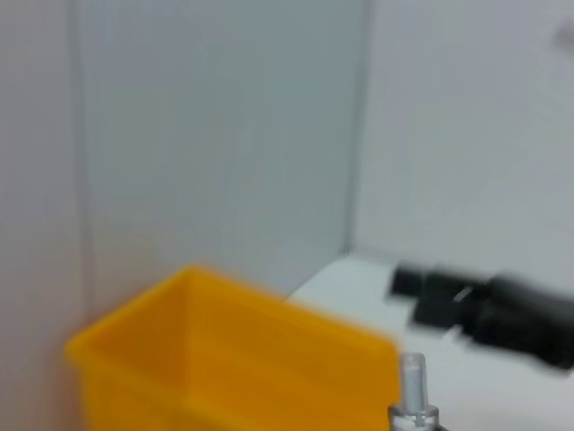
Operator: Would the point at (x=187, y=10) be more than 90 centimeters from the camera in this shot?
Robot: no
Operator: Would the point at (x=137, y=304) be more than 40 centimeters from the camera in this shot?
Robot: yes
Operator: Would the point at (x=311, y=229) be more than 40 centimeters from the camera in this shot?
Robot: yes
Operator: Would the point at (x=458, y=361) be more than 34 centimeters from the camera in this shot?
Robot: yes
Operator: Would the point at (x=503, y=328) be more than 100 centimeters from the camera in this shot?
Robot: no
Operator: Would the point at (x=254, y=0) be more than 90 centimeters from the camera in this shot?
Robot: no
